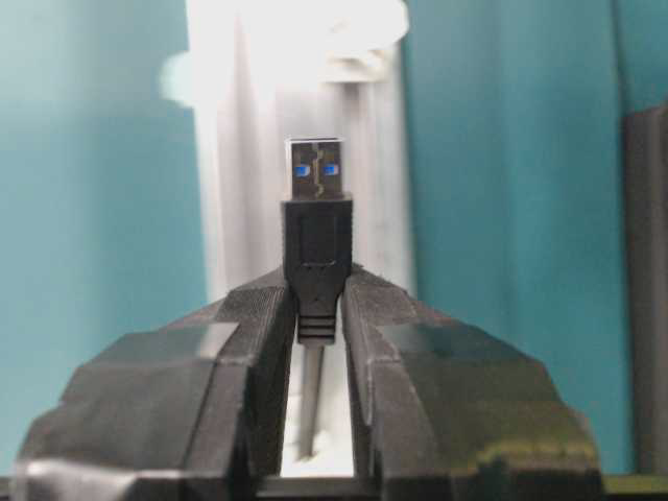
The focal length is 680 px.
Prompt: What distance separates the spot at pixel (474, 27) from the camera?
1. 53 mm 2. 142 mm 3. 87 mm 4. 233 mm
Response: 4

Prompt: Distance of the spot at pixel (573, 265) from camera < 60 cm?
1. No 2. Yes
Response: 2

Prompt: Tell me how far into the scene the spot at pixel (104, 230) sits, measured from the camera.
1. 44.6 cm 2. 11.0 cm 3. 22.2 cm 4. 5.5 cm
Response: 3

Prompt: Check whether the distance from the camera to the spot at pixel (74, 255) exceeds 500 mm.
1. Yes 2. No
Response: 2

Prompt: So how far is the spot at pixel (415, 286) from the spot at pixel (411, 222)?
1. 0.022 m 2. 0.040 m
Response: 1

